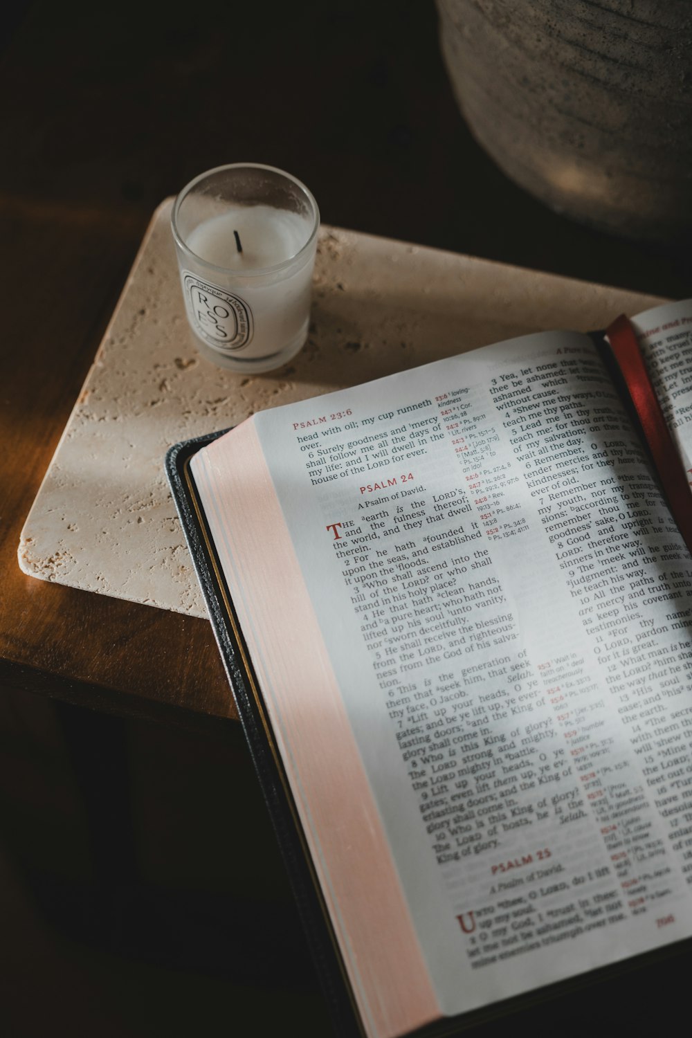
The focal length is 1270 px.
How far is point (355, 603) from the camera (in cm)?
44.9
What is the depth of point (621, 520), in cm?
46.0
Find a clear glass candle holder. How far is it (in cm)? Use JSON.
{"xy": [246, 263], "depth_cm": 50.5}
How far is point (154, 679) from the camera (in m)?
0.471
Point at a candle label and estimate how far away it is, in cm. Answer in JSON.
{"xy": [217, 315], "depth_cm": 49.6}
